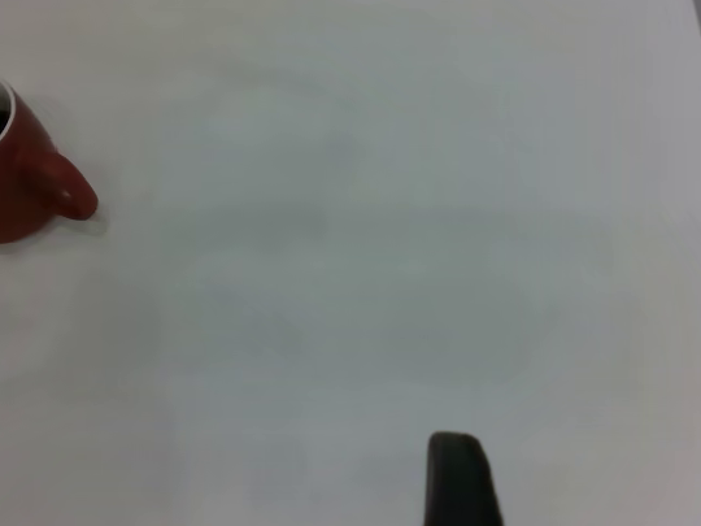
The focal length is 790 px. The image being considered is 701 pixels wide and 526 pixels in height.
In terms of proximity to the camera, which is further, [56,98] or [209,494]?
[56,98]

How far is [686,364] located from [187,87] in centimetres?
40.8

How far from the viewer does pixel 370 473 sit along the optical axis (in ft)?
1.541

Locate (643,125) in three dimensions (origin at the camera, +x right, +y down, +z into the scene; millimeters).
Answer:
(220, -104, 611)

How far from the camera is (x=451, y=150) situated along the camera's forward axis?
1.948 feet

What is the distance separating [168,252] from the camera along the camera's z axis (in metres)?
0.541

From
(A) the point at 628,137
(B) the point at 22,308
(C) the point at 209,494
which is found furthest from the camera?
(A) the point at 628,137

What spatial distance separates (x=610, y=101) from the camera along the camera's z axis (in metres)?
0.622

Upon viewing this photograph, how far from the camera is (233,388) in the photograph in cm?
49.3

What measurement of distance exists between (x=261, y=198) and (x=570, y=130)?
239 millimetres

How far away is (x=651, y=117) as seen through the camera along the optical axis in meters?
0.615

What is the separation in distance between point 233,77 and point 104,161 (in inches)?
4.84

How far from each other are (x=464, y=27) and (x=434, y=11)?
0.030m

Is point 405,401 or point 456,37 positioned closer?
point 405,401

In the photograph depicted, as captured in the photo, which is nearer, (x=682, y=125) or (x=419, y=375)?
(x=419, y=375)

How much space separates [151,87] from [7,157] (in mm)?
161

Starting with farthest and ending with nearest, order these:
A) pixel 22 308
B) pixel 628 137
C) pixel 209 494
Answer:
pixel 628 137
pixel 22 308
pixel 209 494

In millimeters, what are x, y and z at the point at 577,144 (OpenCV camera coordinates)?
(168, -88, 600)

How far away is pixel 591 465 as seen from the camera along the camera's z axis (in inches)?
18.80

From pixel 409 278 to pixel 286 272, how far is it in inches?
3.31

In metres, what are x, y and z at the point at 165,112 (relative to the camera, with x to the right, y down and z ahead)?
(-0.142, -0.116, 0.603)

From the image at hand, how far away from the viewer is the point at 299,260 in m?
0.541

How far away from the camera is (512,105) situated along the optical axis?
61.7cm
